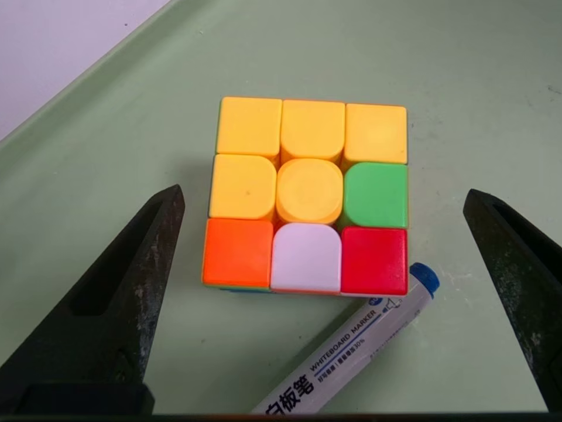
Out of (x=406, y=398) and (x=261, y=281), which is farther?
(x=406, y=398)

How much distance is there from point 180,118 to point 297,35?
69 millimetres

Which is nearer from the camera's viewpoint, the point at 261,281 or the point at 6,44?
the point at 261,281

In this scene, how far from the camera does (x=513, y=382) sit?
142 millimetres

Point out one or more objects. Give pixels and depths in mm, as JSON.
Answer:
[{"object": "cube", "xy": [310, 193], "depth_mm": 105}, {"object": "white whiteboard marker", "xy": [353, 346], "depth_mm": 132}]

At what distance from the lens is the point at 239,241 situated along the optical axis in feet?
0.334

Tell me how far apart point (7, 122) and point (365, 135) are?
0.545ft

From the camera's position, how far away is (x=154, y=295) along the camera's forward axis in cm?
9.5

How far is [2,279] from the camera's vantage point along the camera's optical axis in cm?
15.8

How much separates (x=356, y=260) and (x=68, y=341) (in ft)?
0.220

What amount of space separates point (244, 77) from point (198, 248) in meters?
0.082

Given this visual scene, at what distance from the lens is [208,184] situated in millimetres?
165

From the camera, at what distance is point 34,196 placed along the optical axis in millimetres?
166

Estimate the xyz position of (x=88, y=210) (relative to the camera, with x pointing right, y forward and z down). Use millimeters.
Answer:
(-82, 164, 0)

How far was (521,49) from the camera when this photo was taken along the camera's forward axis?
6.94 inches

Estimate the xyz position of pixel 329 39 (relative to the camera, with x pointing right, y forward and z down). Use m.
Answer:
(0.024, 0.181, -0.082)

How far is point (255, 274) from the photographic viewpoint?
100 millimetres

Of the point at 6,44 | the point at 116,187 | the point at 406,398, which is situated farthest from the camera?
the point at 6,44
